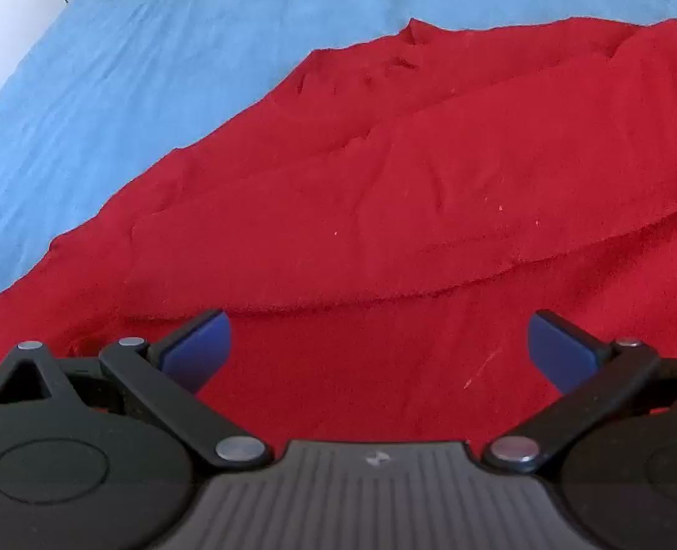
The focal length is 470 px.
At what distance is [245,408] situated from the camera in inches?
9.66

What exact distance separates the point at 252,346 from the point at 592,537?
0.765ft

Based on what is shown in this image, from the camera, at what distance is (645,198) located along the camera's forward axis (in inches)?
8.56

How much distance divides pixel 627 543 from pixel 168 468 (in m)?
0.058

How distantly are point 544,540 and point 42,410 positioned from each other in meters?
0.075

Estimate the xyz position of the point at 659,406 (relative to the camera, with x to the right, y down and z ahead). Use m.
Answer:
(0.063, 0.029, 0.075)

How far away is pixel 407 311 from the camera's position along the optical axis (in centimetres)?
24.5

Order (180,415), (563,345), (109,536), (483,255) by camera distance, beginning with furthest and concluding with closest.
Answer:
(483,255)
(563,345)
(180,415)
(109,536)

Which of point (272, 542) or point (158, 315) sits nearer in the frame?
point (272, 542)

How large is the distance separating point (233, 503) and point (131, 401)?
0.036m

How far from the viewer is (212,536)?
47 millimetres

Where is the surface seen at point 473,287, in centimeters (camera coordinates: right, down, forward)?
(7.0, 0.7, 23.8)

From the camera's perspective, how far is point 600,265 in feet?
0.704

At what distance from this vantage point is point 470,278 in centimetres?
23.8

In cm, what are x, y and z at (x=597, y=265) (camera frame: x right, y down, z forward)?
(13.3, -0.2, 21.5)

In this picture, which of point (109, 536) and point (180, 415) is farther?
point (180, 415)

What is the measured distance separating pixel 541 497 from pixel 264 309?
0.224m

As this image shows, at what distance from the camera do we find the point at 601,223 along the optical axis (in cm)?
22.2

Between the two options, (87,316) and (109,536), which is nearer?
(109,536)

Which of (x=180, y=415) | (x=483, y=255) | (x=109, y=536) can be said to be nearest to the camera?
(x=109, y=536)

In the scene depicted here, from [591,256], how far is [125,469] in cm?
23.2

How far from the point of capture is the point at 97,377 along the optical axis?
0.278ft

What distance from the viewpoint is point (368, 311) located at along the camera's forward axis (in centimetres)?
25.1
